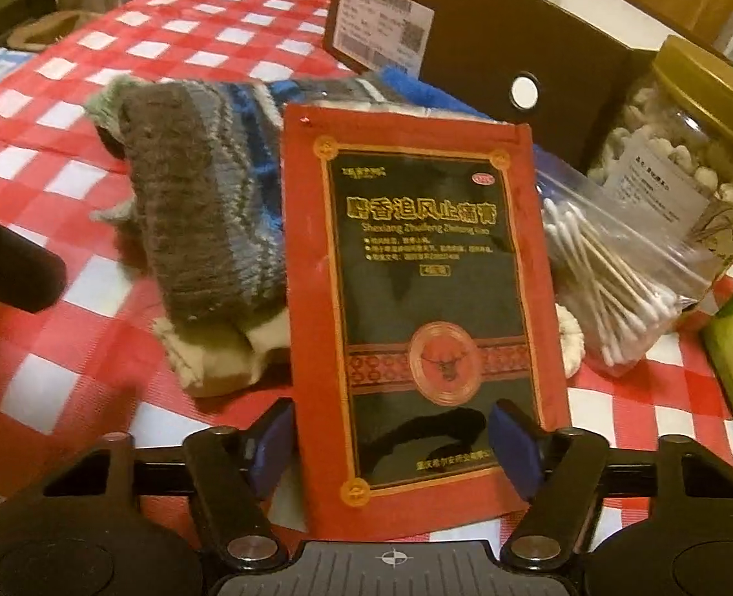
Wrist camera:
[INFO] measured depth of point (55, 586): 4.3 centimetres
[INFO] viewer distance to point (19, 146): 22.4 centimetres
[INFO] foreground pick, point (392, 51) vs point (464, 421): point (464, 421)
